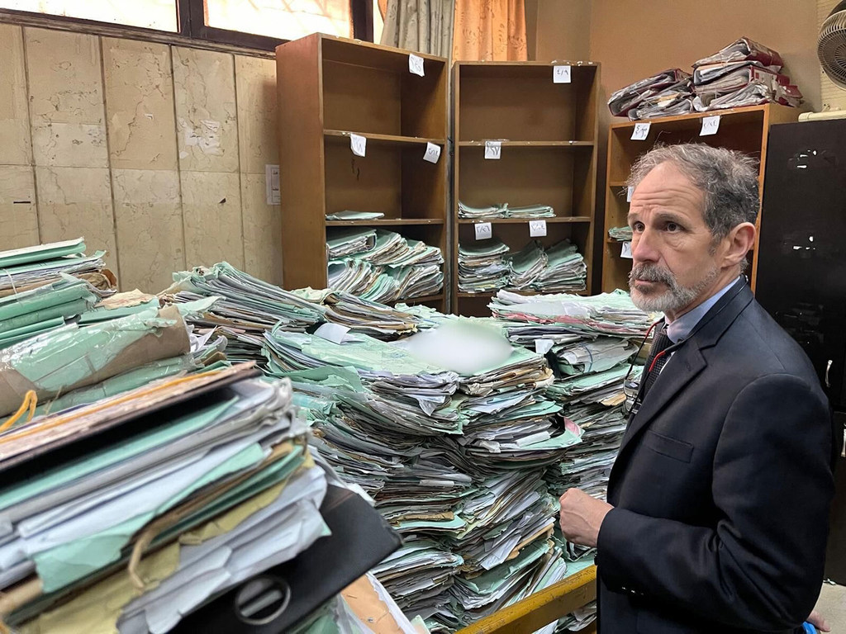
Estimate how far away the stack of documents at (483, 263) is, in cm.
336.1
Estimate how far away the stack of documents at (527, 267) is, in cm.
345.5
